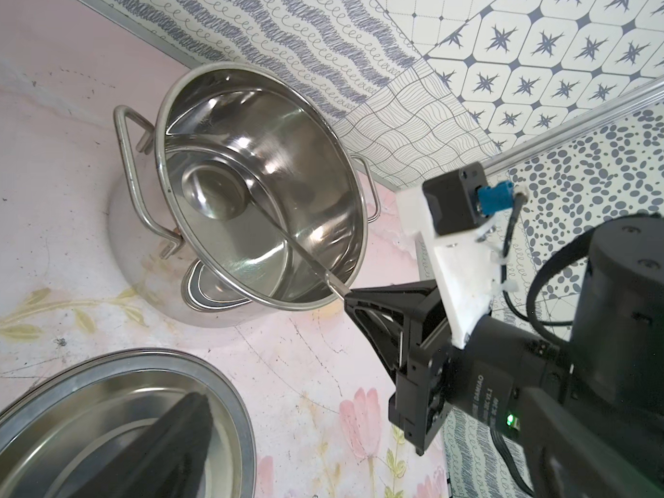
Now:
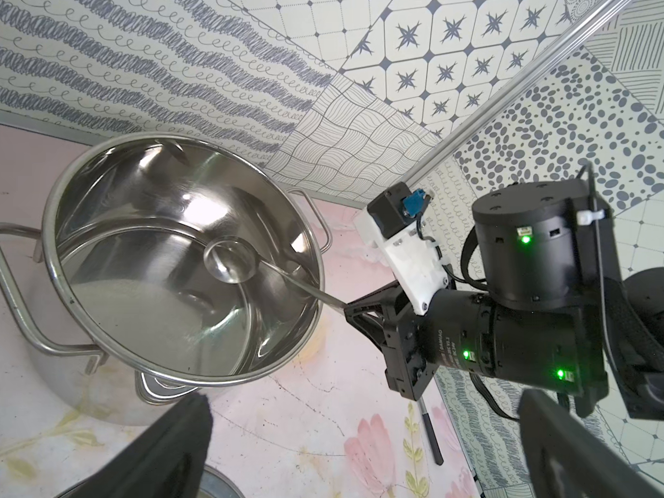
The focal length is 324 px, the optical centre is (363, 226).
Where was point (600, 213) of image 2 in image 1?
moved
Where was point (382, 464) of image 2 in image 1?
[368, 434]
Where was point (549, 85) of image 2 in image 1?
[628, 127]
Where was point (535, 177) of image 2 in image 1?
[587, 215]
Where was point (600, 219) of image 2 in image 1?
moved
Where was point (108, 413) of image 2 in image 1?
[156, 302]
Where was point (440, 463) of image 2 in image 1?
[419, 454]
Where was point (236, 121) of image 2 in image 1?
[315, 79]
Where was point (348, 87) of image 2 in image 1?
[427, 74]
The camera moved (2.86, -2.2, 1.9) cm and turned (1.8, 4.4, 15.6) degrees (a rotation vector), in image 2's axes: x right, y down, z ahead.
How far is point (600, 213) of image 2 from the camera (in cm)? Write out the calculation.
Same point in image 1: it moved, so can't triangulate
Depth by eye ≈ 16.8 cm
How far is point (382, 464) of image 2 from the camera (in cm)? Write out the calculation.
Same point in image 1: (368, 434)
Lens distortion: small, but non-square pixels can throw off triangulation
Depth by eye ≈ 52.7 cm
